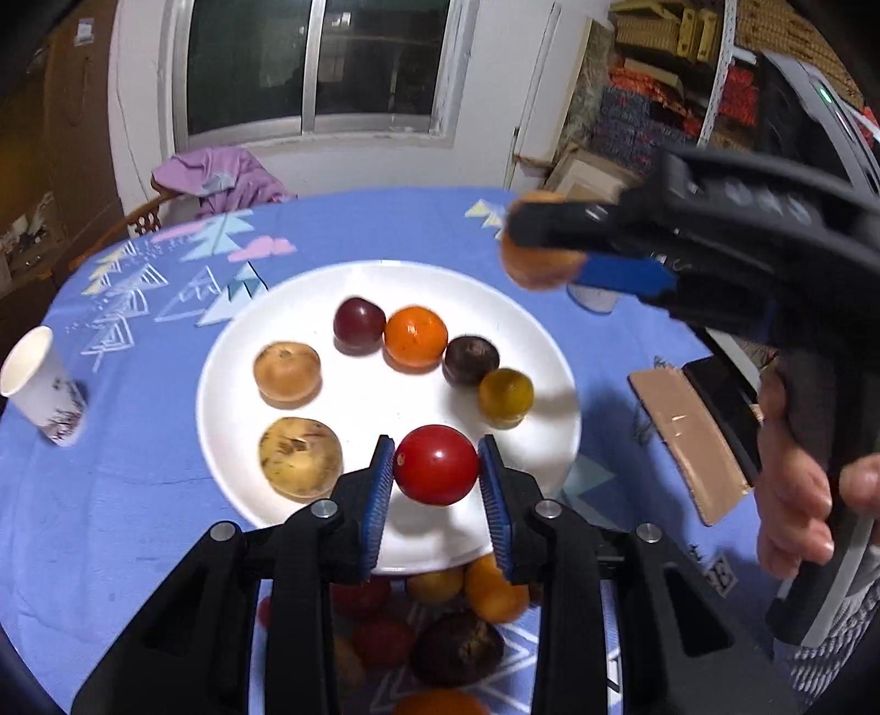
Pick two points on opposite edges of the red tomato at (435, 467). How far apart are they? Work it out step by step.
Real size: about 2.8 cm
Opposite edges: (435, 424), (435, 505)
Size in the image = 505 - 424 = 81 px
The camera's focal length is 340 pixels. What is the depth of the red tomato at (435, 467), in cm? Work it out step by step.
Distance = focal length * real size / size in the image = 340 * 2.8 / 81 = 11.8 cm
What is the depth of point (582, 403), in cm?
26.3
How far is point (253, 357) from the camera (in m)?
0.228
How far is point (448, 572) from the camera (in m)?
0.143
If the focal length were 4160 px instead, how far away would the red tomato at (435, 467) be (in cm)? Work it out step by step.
Distance = focal length * real size / size in the image = 4160 * 2.8 / 81 = 143.8 cm
